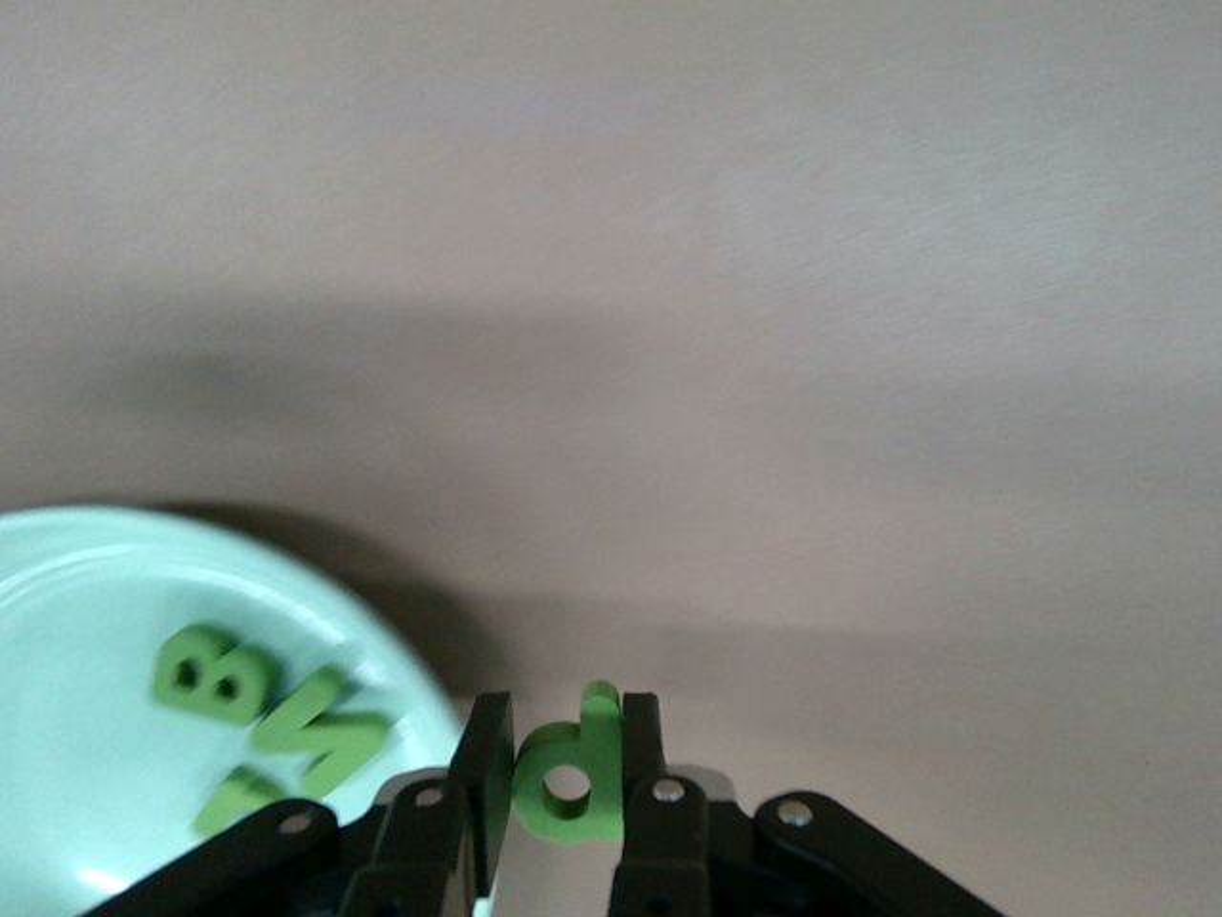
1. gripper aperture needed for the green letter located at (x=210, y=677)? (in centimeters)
From the image, the width of the green letter located at (x=210, y=677) is estimated at 3.2 cm.
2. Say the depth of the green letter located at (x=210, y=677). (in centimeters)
From the lens, the green letter located at (x=210, y=677) is about 20.9 cm away.
